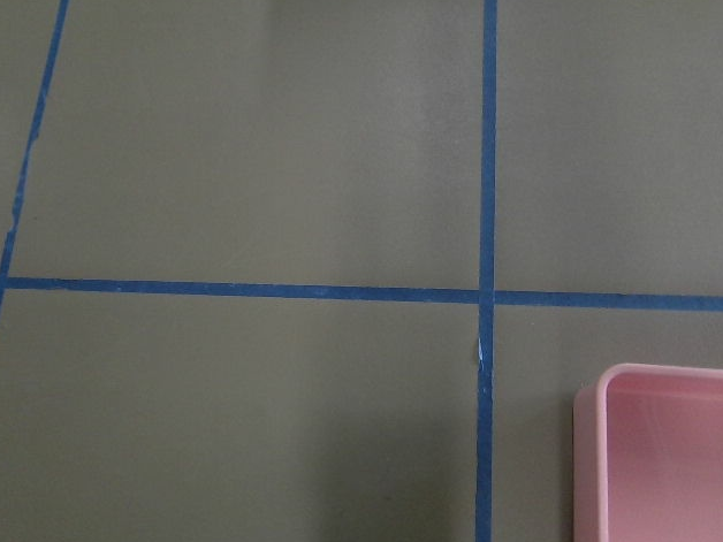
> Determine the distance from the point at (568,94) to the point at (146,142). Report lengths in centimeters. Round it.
35
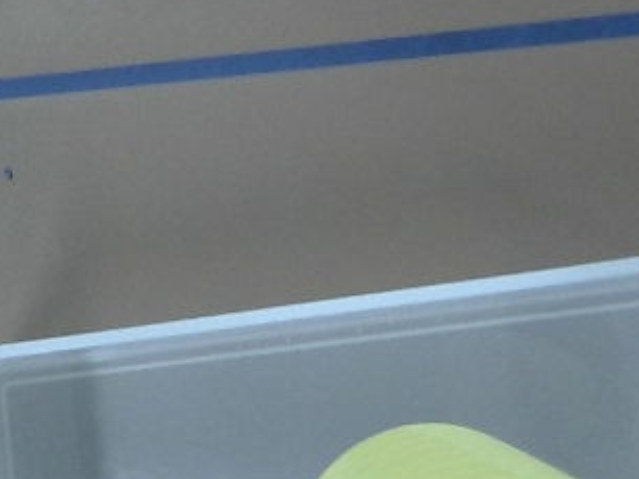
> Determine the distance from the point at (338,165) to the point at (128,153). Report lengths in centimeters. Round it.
9
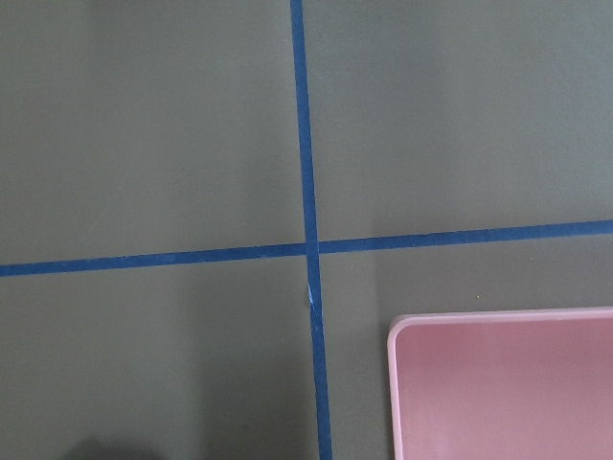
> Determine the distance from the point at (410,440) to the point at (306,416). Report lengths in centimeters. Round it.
8
